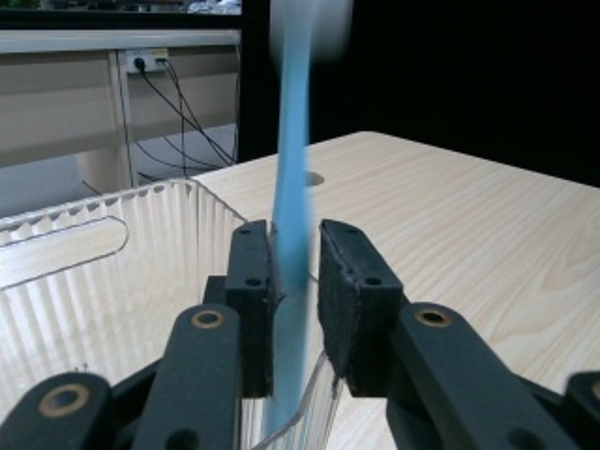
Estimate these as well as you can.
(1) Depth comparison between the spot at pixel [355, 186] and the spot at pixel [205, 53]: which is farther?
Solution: the spot at pixel [205, 53]
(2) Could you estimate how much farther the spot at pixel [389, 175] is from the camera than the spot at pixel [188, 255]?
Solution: roughly 13.6 in
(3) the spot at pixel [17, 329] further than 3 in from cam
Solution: yes
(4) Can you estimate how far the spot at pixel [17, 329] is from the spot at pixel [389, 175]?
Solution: roughly 17.2 in
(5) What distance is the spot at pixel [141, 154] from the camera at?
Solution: roughly 62.2 in
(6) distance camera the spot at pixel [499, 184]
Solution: roughly 19.8 in
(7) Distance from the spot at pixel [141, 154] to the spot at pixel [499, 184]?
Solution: roughly 55.3 in
